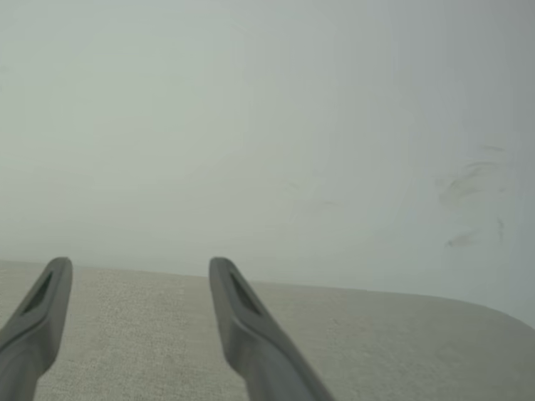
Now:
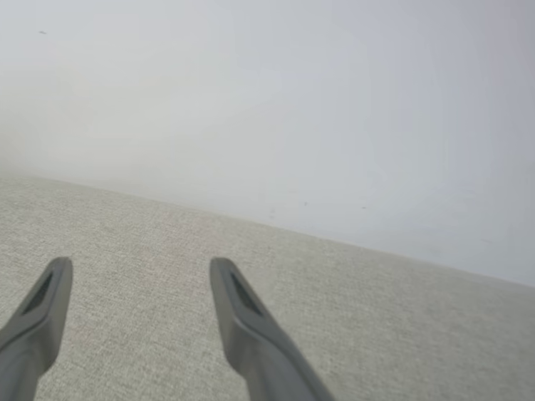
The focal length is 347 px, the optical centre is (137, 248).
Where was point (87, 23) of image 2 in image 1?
out of view
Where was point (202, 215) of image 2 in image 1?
[99, 271]
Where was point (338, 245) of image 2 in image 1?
[191, 278]
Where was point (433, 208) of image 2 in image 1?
[263, 241]
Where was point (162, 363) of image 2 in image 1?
[66, 369]
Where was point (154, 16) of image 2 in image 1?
[48, 129]
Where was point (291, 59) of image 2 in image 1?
[148, 153]
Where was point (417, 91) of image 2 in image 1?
[232, 167]
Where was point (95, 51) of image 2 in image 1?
[5, 155]
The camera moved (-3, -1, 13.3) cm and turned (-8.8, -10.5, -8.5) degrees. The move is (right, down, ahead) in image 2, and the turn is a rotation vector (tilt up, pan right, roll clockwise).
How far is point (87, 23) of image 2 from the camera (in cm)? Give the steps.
Same point in image 1: out of view, so can't triangulate
Depth ≈ 47.8 cm
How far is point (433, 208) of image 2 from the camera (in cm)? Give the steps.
Same point in image 1: (263, 241)
Lens distortion: too large to triangulate
Depth ≈ 40.6 cm
